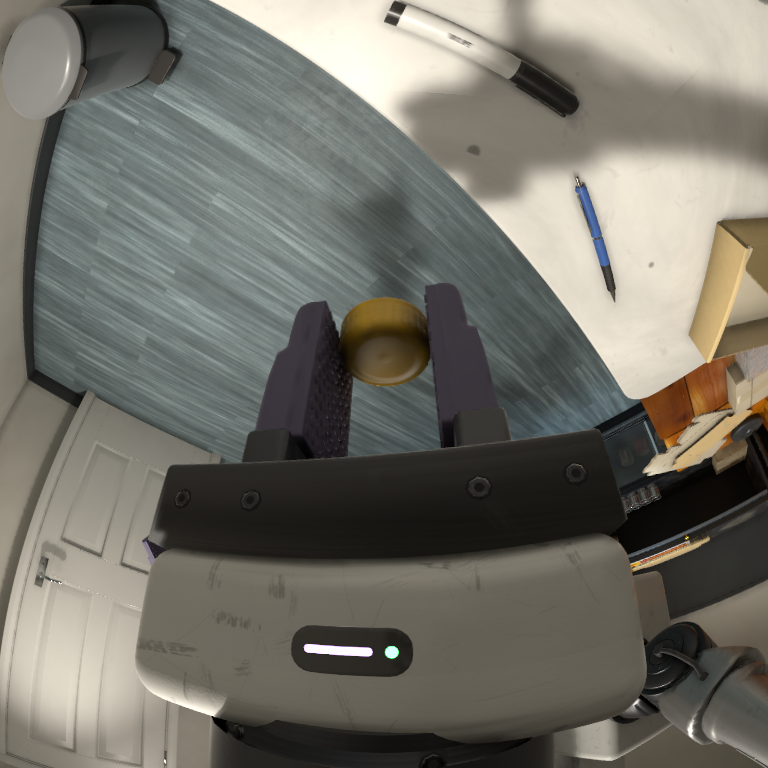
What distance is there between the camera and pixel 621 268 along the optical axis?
28.7cm

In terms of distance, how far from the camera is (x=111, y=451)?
1601mm

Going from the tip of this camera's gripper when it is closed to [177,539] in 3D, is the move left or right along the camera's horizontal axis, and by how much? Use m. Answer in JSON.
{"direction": "left", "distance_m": 0.043}

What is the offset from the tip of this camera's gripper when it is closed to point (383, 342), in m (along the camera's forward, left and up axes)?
(-0.013, 0.001, -0.004)

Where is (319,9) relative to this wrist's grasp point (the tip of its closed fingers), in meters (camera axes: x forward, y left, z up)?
(0.014, 0.040, 0.214)

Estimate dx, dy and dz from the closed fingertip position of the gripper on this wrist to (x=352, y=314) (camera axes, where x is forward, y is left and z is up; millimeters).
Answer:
(-9, 11, 5)

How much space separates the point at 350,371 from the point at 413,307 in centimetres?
3.1

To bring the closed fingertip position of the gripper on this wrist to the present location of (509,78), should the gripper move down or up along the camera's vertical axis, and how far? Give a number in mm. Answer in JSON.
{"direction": "up", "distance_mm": 175}

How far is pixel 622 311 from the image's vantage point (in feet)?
1.069

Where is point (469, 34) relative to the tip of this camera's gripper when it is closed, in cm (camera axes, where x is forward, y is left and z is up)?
(1.8, -5.1, 19.1)

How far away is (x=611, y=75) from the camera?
0.161 metres

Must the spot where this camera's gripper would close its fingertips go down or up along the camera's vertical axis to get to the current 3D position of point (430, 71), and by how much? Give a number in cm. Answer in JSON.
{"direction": "up", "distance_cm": 18.4}

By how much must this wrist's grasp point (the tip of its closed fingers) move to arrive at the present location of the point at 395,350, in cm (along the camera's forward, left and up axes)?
(-1.0, -0.3, -0.7)

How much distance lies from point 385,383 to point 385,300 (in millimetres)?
30

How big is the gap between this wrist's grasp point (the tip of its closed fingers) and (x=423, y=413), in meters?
1.604

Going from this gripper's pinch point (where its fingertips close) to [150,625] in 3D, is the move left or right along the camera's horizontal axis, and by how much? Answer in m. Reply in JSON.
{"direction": "left", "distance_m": 0.045}

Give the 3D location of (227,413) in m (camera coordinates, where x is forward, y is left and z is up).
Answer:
(1.737, 0.777, -0.146)

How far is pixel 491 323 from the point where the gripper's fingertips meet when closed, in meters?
1.246

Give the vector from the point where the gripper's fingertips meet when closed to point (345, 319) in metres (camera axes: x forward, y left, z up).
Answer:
(-0.006, 0.013, 0.004)

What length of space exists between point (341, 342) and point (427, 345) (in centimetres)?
2.8
